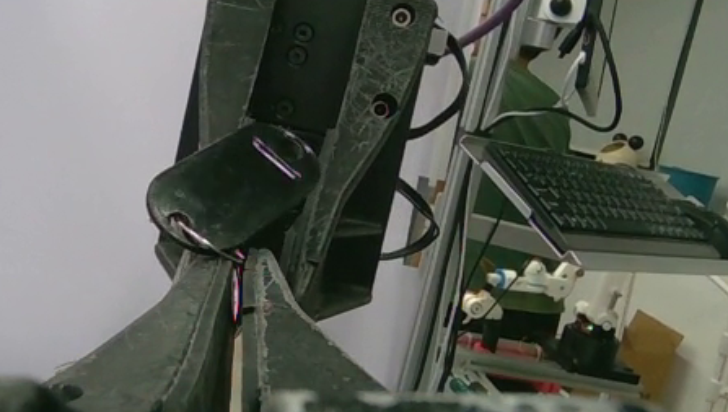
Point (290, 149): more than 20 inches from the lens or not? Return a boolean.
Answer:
false
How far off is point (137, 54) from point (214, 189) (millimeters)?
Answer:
705
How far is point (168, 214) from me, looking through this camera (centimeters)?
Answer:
13.7
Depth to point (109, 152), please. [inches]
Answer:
31.5
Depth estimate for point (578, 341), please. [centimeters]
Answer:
151.2
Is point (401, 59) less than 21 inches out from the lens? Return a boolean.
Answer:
true
